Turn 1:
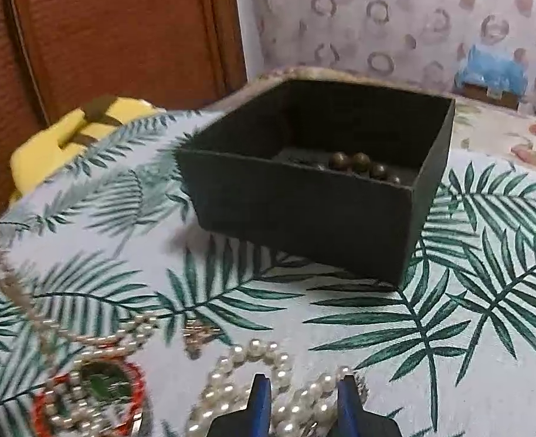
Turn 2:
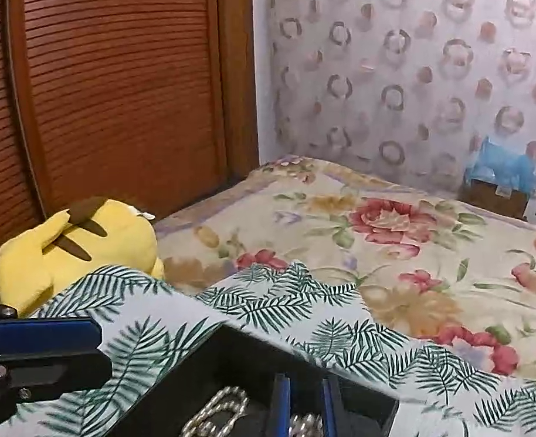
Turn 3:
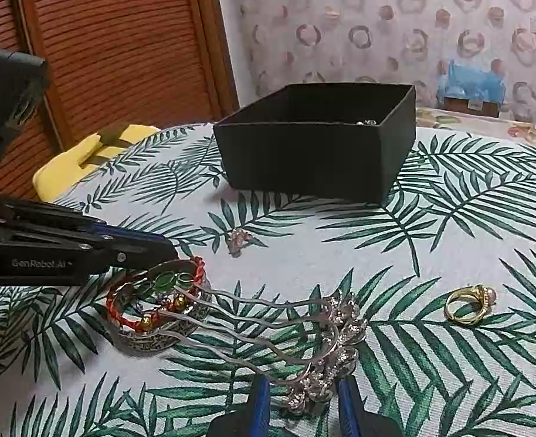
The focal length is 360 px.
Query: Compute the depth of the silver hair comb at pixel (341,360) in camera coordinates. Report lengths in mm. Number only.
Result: 136
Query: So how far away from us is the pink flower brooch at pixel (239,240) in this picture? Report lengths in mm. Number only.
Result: 228
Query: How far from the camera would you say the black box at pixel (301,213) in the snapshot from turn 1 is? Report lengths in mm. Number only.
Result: 171
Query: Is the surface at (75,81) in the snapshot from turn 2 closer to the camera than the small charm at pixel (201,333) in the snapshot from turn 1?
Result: No.
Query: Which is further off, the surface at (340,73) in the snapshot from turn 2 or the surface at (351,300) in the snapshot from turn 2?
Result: surface at (340,73) in the snapshot from turn 2
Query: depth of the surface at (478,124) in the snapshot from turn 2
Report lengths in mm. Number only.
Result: 1632
